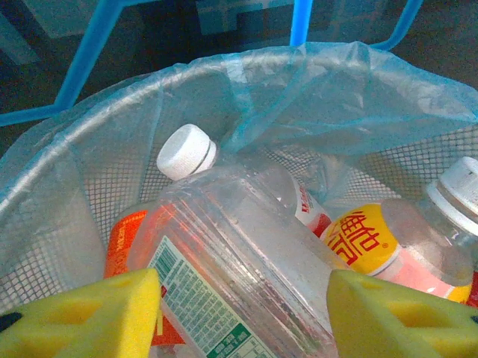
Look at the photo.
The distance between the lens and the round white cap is 15 cm.
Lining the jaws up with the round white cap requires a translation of 3 cm to the left and 2 cm up.
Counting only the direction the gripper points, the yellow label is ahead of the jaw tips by 4 cm.
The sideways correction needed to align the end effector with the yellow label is 5 cm to the right.
